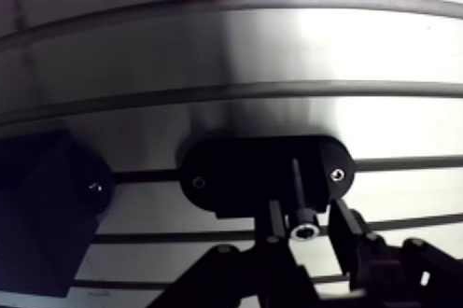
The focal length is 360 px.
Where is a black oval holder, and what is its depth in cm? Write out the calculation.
Location: (232, 178)
Opposite edges: (179, 180), (354, 172)
Apparent size = sqrt((354 - 179)**2 + (180 - 172)**2) = 175 px
True size ~ 10.4 cm
Distance = focal length * true size / apparent size = 360 * 10.4 / 175 = 21.4 cm
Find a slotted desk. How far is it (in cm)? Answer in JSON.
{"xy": [316, 56], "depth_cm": 18.1}
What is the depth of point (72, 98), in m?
0.19
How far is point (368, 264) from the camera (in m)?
0.12
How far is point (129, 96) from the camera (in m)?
0.20
